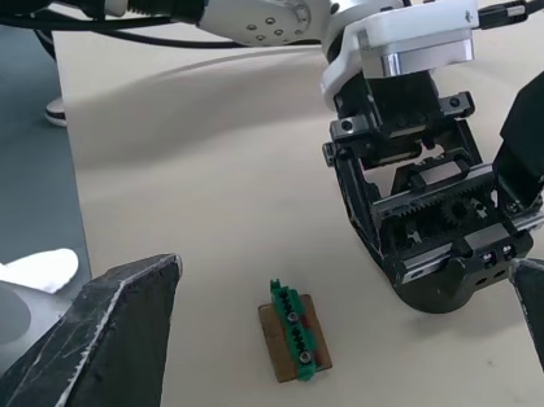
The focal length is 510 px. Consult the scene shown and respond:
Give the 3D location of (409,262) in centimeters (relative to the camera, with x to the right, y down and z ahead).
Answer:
(6.2, 2.6, 22.0)

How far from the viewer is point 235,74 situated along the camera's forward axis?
0.37 m

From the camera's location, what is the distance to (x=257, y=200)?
0.30 meters

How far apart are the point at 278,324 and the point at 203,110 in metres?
0.17

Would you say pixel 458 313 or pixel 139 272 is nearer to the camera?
pixel 139 272

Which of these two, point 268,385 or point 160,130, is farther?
point 160,130

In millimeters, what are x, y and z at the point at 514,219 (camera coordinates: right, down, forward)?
(109, 7, 216)

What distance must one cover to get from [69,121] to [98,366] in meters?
0.32

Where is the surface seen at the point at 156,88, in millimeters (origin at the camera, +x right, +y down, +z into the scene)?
(-80, -81, 364)

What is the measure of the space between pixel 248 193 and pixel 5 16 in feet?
0.51

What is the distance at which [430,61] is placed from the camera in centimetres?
20.3

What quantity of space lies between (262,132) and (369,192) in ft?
0.39

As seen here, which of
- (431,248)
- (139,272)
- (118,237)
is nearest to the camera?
(139,272)

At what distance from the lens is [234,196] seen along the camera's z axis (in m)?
0.30

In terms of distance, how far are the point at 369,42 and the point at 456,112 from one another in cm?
6.0

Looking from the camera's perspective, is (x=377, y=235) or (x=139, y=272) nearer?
(x=139, y=272)

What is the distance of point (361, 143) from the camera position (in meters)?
0.24

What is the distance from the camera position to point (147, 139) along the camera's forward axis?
13.18 inches

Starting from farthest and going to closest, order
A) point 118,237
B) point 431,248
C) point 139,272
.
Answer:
point 118,237 > point 431,248 > point 139,272

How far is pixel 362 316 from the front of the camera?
24.7 centimetres

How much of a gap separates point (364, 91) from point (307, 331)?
120 mm

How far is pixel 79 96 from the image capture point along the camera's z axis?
0.36 m

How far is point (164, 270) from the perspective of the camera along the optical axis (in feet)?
0.32
